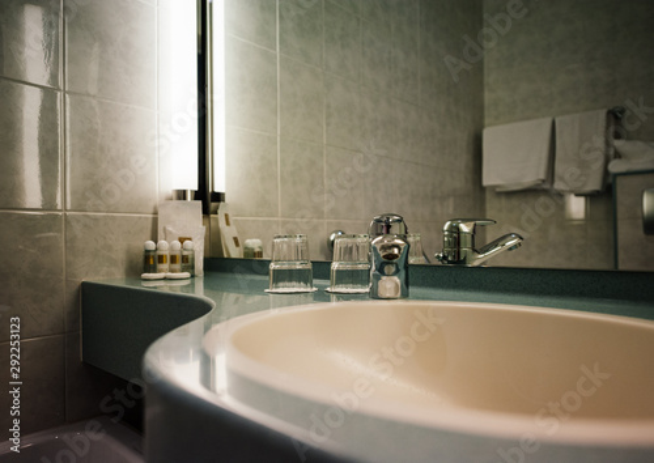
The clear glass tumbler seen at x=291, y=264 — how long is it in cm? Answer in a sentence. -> At full length, the clear glass tumbler seen at x=291, y=264 measures close to 9.5 centimetres.
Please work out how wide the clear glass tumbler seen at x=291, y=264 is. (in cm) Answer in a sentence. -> From the image, the width of the clear glass tumbler seen at x=291, y=264 is estimated at 6.7 centimetres.
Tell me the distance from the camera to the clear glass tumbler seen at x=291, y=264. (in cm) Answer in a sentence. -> The clear glass tumbler seen at x=291, y=264 lies at roughly 103.8 centimetres from the camera.
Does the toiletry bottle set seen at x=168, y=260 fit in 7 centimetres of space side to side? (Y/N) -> N.
